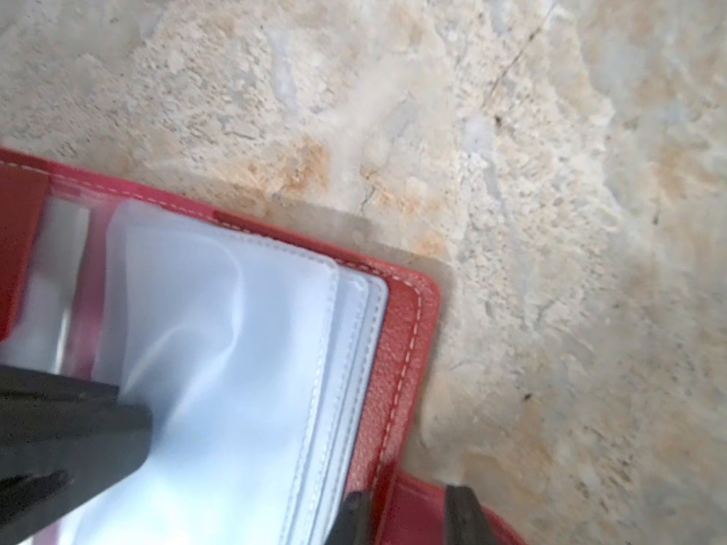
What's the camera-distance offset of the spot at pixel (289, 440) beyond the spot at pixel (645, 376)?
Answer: 27 mm, approximately.
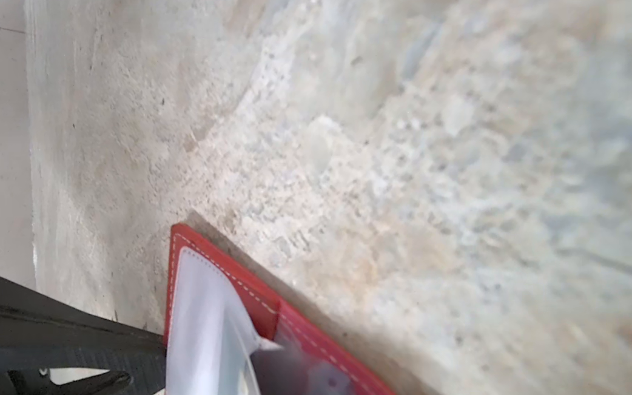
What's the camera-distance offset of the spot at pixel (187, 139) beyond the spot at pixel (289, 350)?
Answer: 47 mm, approximately.
